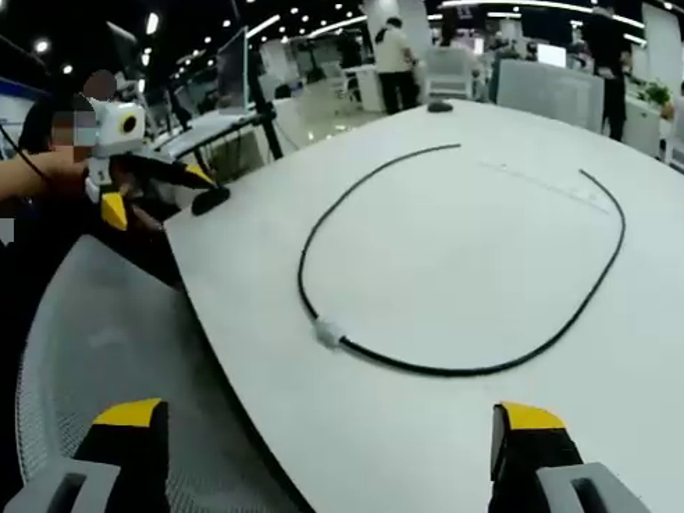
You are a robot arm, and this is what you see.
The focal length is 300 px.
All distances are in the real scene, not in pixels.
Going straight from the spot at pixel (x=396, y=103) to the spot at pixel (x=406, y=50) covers 28.3 inches.
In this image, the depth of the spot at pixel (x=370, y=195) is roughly 19.7 inches.
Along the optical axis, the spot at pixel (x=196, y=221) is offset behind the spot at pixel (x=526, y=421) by 19.2 inches.
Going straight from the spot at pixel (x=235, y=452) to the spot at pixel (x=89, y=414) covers 5.3 inches.
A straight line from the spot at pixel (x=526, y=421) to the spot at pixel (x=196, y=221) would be 24.7 inches long.
